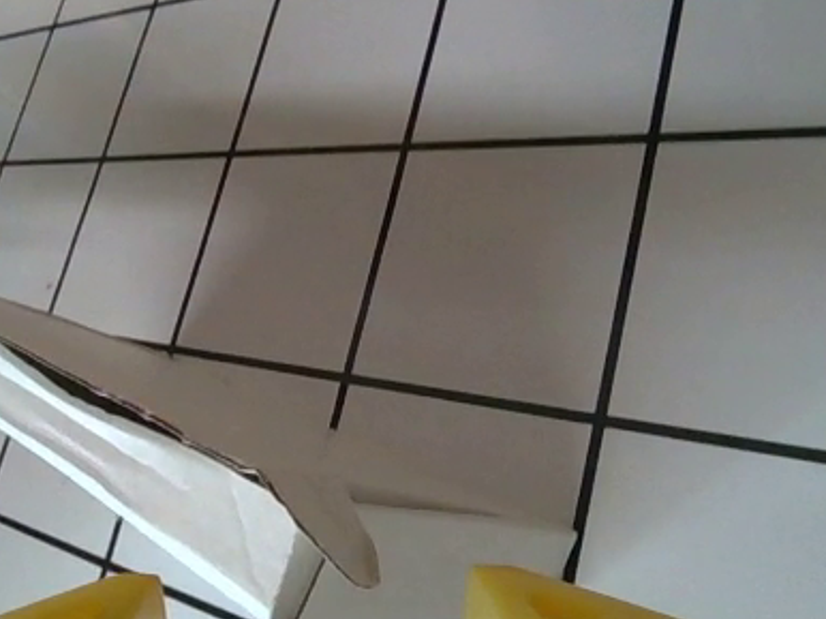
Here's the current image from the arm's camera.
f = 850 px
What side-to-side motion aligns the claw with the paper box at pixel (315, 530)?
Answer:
0.2 centimeters to the right.
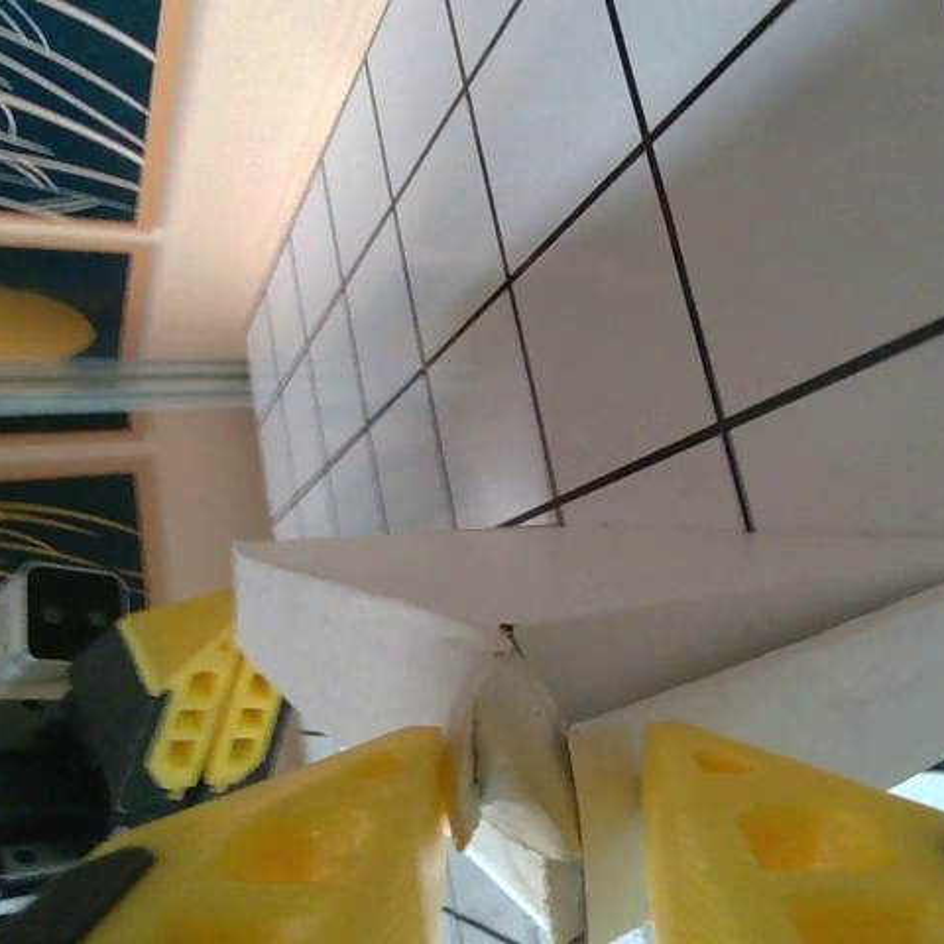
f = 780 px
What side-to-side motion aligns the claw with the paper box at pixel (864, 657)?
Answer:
5.1 centimeters to the right.
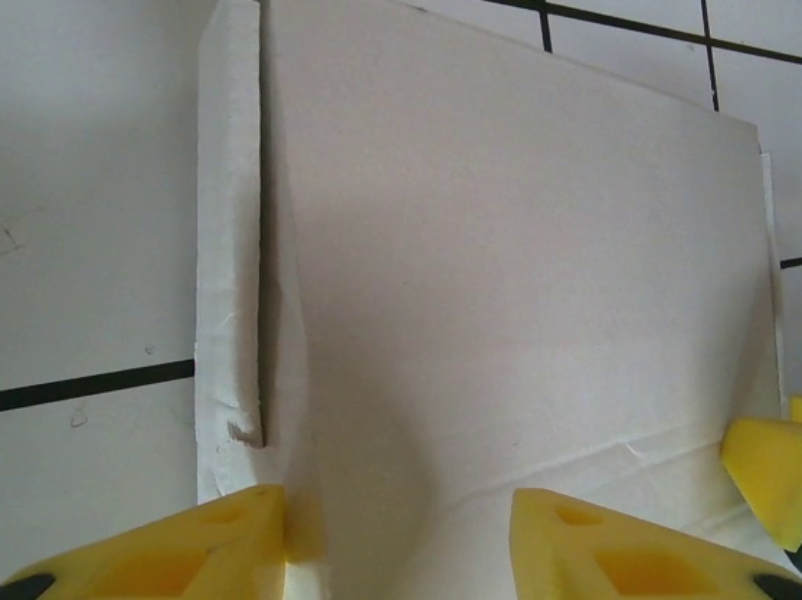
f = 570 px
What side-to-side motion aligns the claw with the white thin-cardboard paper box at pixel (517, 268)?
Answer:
2.7 centimeters to the right.
